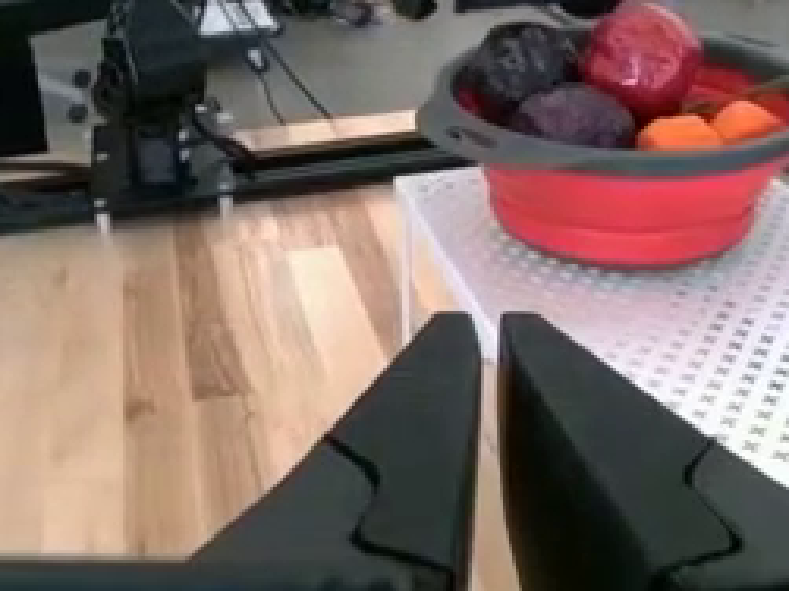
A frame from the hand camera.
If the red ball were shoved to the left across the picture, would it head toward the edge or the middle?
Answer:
The middle.
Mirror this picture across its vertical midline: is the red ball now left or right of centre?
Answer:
Left.
